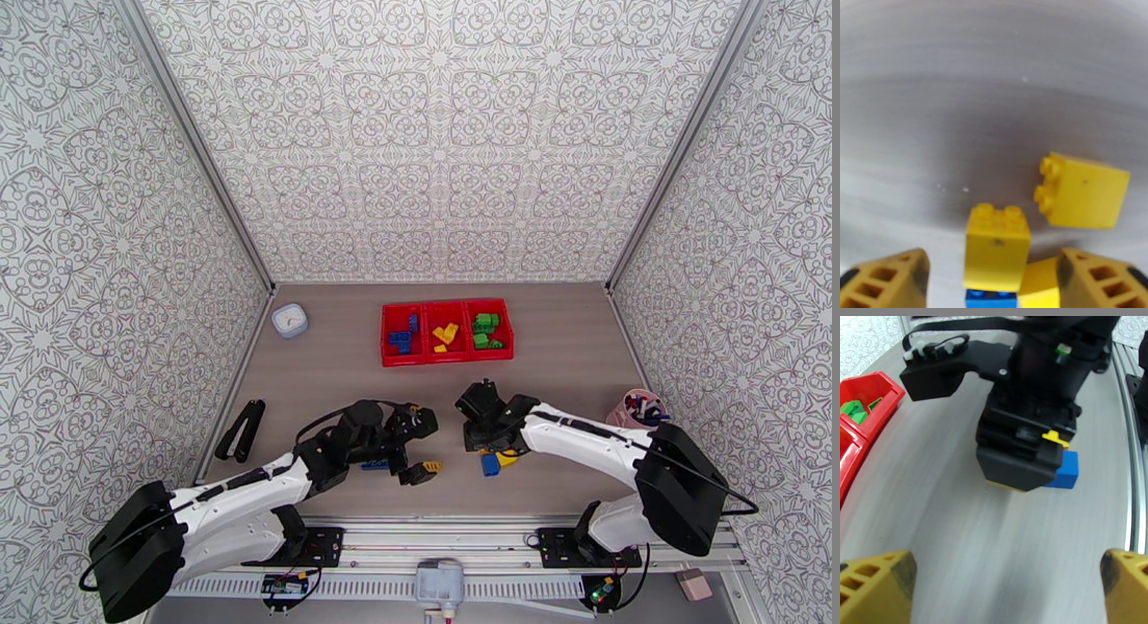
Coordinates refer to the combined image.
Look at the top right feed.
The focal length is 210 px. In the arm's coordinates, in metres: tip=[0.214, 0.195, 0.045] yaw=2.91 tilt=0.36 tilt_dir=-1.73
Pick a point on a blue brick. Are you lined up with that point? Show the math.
Blue brick: pixel (992, 299)
Going straight down, the gripper lands at: (1000, 255)
Gap right in the image ≈ -0.005 m
Gap up in the image ≈ -0.037 m
Image right, in the arm's axes = (cos(yaw), sin(yaw)) = (cos(2.91), sin(2.91)) = (-0.973, 0.230)
Image up, in the arm's axes = (-sin(yaw), cos(yaw)) = (-0.230, -0.973)
Move = gap right × image right + gap up × image up = -0.005 × (-0.973, 0.230) + (-0.037) × (-0.230, -0.973) = (0.013, 0.035) m
Goal = tip + move = (0.214, 0.195) + (0.013, 0.035) = (0.227, 0.230) m
Distance to move = √(0.013² + 0.035²) = 0.037 m
Lined up (within 0.02 m)? 0.037 ≥ 0.02, so no
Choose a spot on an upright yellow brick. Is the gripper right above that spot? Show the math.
Upright yellow brick: pixel (996, 248)
Going straight down, the gripper lands at: (1000, 255)
Gap right in the image ≈ -0.002 m
Gap up in the image ≈ 0.005 m
Image right, in the arm's axes = (cos(yaw), sin(yaw)) = (cos(2.91), sin(2.91)) = (-0.973, 0.230)
Image up, in the arm's axes = (-sin(yaw), cos(yaw)) = (-0.230, -0.973)
Move = gap right × image right + gap up × image up = -0.002 × (-0.973, 0.230) + 0.005 × (-0.230, -0.973) = (0.001, -0.005) m
Goal = tip + move = (0.214, 0.195) + (0.001, -0.005) = (0.215, 0.190) m
Distance to move = √(0.001² + (-0.005)²) = 0.005 m
Lined up (within 0.02 m)? 0.005 < 0.02, so yes
